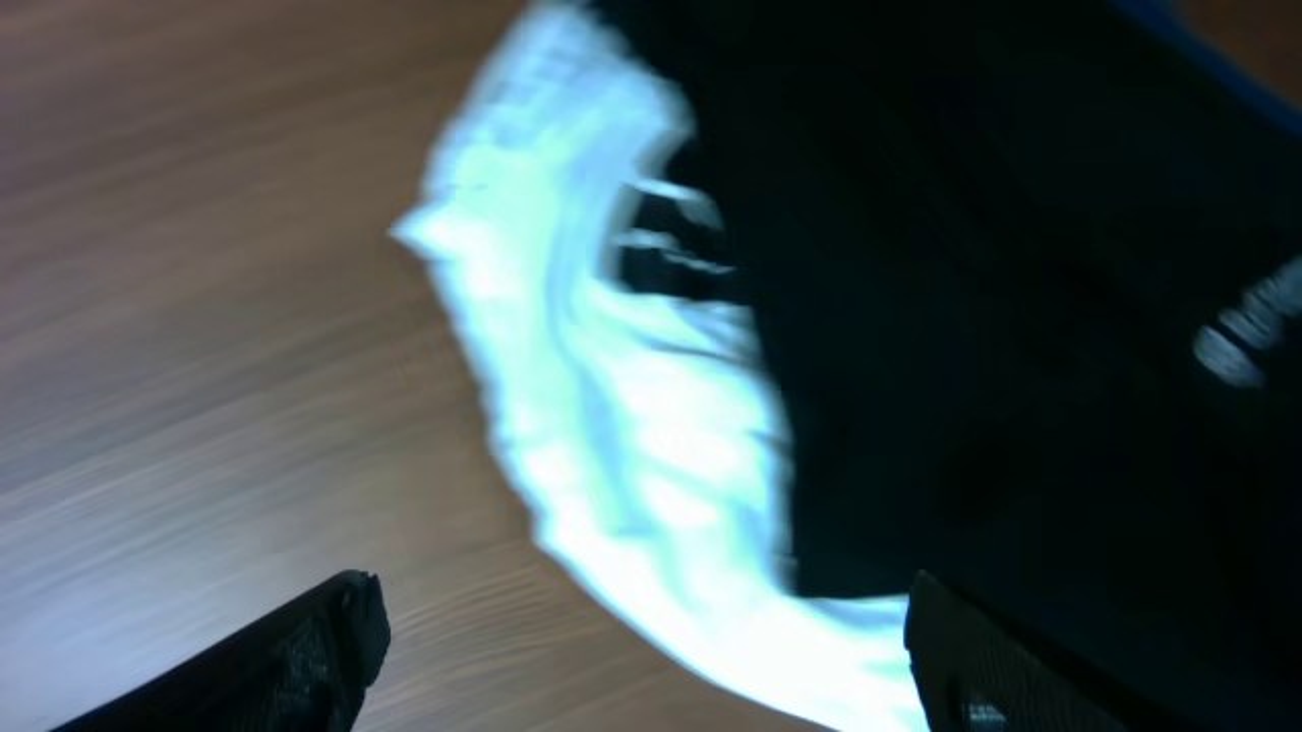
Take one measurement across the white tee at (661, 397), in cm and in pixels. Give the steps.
True span ≈ 11.7 cm
Edge pixels: (504, 466), (757, 356)
Span in the image = sqrt((757 - 504)^2 + (466 - 356)^2) = 276 px
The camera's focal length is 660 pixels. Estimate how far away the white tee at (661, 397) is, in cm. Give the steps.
Depth = focal length * true span / span in the image = 660 * 11.7 / 276 = 28.0 cm
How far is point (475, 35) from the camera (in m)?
0.324
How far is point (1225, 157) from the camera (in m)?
0.299
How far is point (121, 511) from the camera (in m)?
0.276
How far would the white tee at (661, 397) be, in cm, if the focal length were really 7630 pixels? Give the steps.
Depth = focal length * true span / span in the image = 7630 * 11.7 / 276 = 323.4 cm
